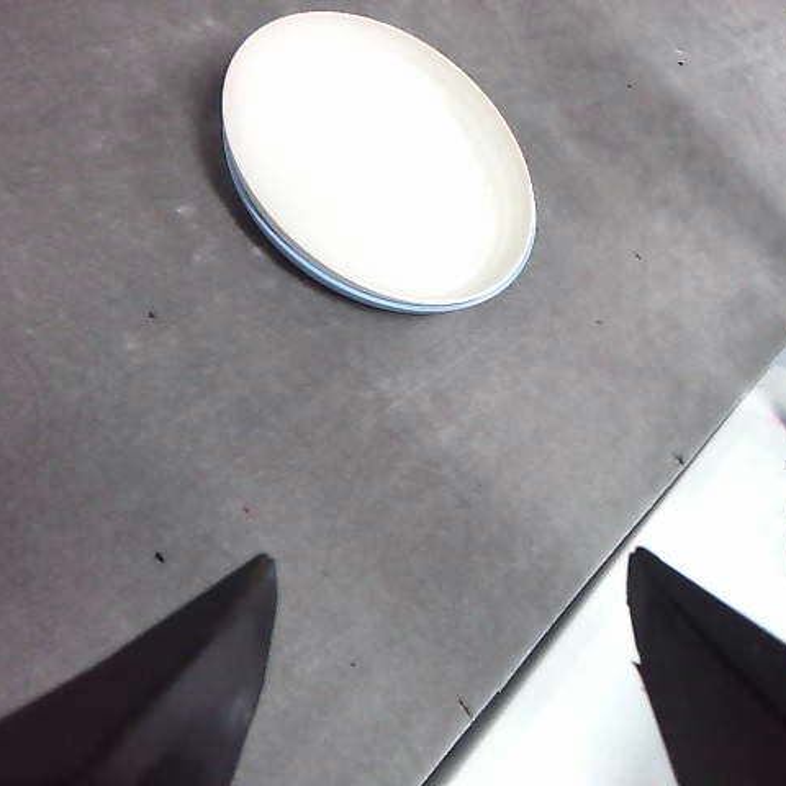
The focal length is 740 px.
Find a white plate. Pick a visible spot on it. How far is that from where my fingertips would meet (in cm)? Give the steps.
Where the fingertips would meet: pixel (460, 572), depth: about 12.3 cm
White plate: pixel (375, 154), depth: about 49.1 cm
Ahead = object depth - fingertip depth = 49.1 - 12.3 = 36.8 cm
Right of the fingertips: about -5.3 cm
Down from the fingertips: about -18.8 cm
Total distance = sqrt(ahead^2 + right^2 + down^2) = sqrt(36.8^2 + (-5.3)^2 + (-18.8)^2) = 41.7 cm
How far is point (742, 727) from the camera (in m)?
0.08
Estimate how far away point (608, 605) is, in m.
0.42
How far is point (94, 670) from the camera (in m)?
0.09
